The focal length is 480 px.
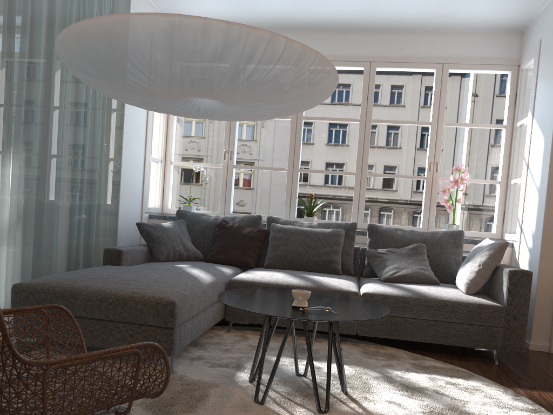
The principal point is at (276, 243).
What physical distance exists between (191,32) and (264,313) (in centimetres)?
117

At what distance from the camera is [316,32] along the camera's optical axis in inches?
189

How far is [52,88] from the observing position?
3.15m

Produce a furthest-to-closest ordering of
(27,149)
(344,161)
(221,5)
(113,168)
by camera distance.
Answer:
(344,161), (221,5), (113,168), (27,149)

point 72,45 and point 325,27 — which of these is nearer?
point 72,45

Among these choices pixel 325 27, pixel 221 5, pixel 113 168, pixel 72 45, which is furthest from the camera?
pixel 325 27

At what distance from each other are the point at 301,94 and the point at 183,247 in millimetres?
2086

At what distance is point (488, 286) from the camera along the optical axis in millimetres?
3563

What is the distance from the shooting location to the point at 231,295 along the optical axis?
238 centimetres

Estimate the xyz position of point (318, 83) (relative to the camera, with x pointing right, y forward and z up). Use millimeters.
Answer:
(205, 2337, 782)

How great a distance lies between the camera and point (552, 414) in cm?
239

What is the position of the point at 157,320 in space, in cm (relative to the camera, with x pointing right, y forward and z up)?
(-62, 251, -40)

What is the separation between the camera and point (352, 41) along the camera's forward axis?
15.5 ft

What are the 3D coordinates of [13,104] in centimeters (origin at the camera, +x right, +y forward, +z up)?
(-155, 281, 82)

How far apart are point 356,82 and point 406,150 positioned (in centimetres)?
1044

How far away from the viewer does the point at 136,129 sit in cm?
440

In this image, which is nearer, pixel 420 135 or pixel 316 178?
pixel 420 135

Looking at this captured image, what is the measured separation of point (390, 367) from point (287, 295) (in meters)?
0.90

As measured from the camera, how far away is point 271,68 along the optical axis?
6.88 feet

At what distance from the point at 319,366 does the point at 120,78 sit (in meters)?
1.91

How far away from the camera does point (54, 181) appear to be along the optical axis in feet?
10.7

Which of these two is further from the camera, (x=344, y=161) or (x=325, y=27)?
(x=344, y=161)

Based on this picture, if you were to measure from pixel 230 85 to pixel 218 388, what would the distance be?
1.46m
